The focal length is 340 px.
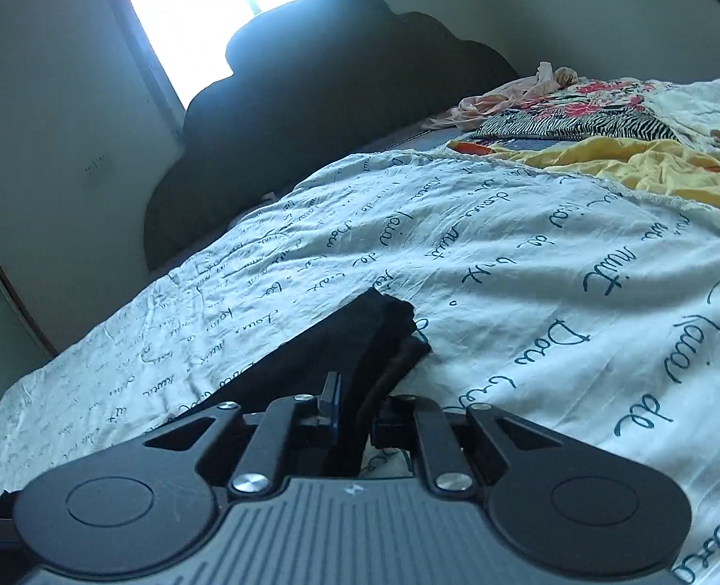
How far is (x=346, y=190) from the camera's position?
0.563 meters

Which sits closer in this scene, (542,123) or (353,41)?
(542,123)

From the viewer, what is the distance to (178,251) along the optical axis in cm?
135.8

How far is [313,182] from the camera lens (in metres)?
0.726

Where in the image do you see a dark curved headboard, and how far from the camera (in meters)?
[310,105], 1.309 meters

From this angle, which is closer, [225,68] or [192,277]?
[192,277]

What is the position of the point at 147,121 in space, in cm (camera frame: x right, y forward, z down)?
(-91.6, 116.1, -74.7)

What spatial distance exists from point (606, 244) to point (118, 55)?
180.9 cm

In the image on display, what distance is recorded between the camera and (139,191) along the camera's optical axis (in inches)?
49.13

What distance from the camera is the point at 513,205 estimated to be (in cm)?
25.8

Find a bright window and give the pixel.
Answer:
[190, 22]

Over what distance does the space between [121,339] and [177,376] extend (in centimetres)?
32.0

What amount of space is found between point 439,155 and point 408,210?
23.1 cm

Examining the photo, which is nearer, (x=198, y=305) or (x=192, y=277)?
(x=198, y=305)

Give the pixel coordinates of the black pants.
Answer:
(371, 332)

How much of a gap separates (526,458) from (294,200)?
66.8cm

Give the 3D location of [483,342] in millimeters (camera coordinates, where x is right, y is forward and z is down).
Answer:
(66, 176, 26)

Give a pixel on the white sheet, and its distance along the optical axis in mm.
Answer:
(519, 267), 199 mm

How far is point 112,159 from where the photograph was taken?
1156mm

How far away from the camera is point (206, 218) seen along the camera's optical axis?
134.4 centimetres

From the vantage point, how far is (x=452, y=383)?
0.164 m
